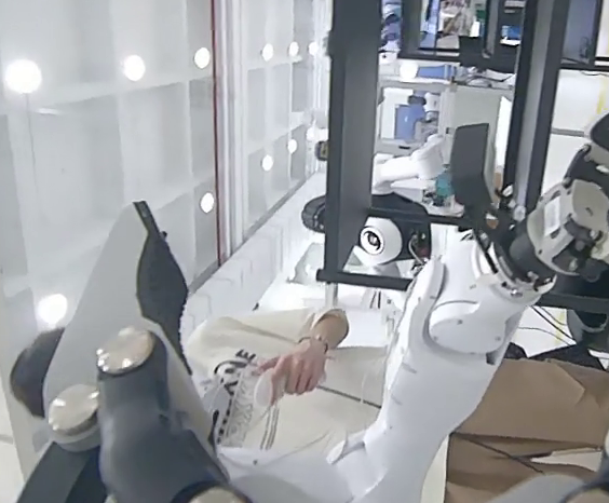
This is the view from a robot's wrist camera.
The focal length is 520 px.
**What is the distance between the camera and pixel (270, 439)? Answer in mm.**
Maybe 949 mm.

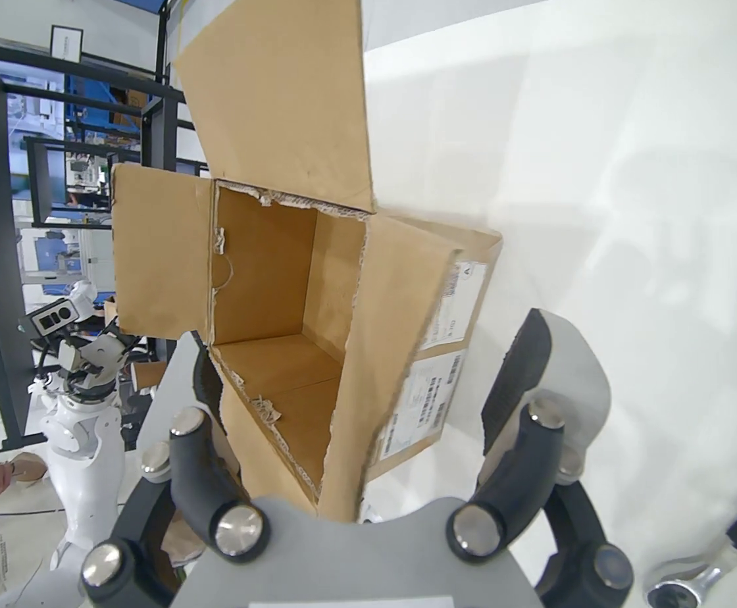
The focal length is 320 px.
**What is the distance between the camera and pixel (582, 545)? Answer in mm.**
Maybe 68 mm.

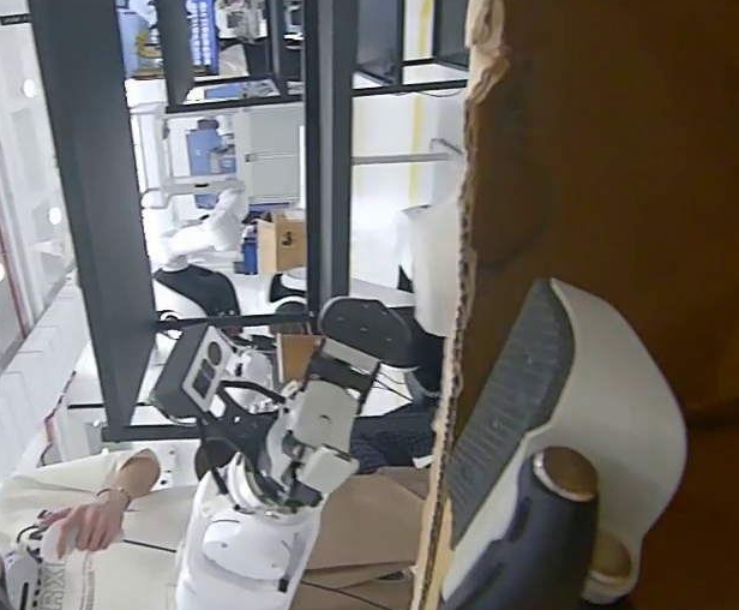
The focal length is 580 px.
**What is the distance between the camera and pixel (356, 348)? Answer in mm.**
Maybe 410 mm.

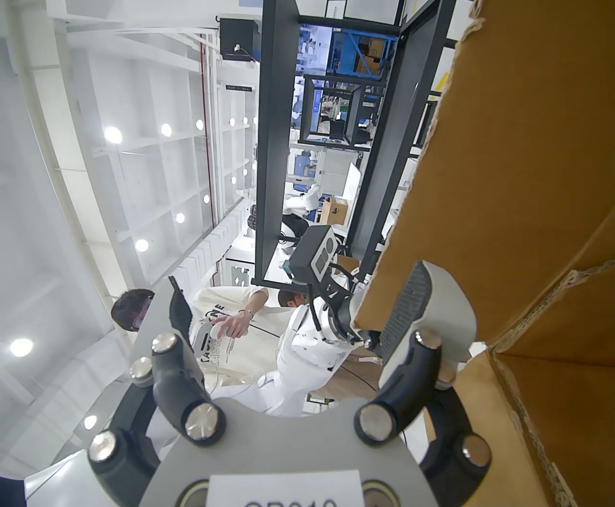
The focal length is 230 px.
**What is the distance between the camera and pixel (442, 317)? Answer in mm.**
Maybe 72 mm.

